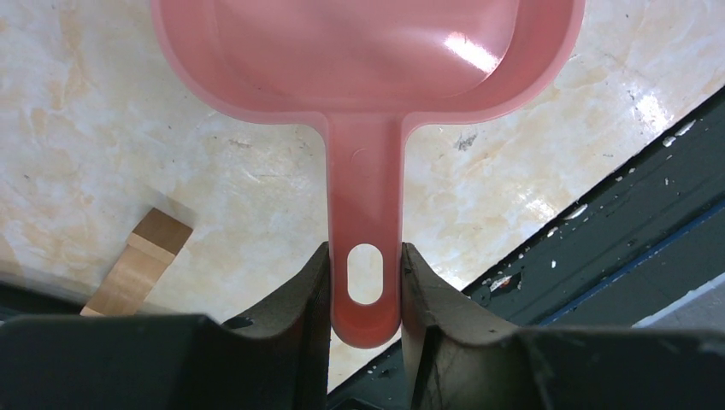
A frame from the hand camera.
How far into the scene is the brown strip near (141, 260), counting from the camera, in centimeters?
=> Estimated at 20.1 cm.
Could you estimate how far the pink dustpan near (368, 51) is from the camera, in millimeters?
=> That's 142 mm.
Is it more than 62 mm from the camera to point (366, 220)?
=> Yes
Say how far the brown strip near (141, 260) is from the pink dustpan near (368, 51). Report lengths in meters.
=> Roughly 0.164 m in a straight line.
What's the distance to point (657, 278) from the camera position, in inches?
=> Somewhere near 9.6 in.
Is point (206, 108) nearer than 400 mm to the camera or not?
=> Yes
